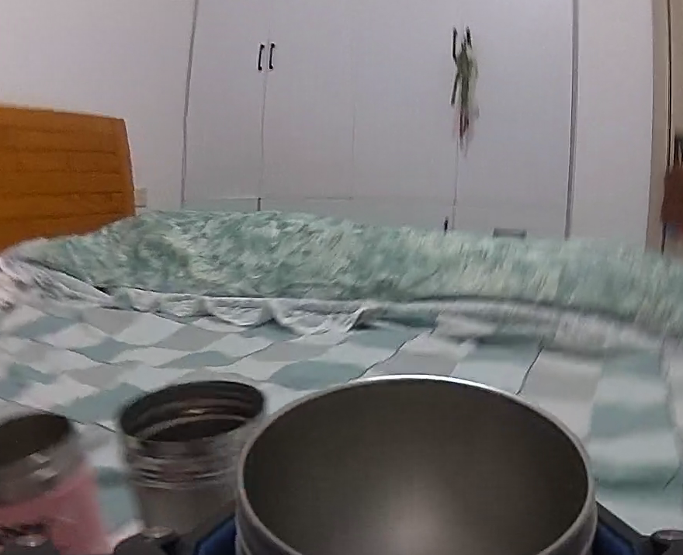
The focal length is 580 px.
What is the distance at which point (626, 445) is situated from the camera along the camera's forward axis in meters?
0.522

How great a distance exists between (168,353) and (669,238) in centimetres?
183.5

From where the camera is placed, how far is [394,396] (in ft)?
0.460

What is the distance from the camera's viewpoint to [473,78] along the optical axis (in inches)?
84.74

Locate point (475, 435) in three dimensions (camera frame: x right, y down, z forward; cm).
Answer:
(3.3, 3.9, 13.5)

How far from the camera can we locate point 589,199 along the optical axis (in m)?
2.027

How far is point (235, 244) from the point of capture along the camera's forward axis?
1.364m

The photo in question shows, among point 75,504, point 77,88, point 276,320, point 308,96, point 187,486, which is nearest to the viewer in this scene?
point 187,486

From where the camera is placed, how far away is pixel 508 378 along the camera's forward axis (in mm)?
748

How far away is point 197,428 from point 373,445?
0.350ft

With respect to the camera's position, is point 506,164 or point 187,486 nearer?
point 187,486

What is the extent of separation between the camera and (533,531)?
12.0cm

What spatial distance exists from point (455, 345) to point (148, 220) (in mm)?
957

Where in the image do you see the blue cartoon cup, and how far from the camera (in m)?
(414,505), 0.136 m

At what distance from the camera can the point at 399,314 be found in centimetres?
101.0

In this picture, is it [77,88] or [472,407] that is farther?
[77,88]

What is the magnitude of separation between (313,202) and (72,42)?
124.0cm

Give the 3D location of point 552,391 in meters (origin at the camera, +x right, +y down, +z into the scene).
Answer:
(0.272, 0.145, 0.704)
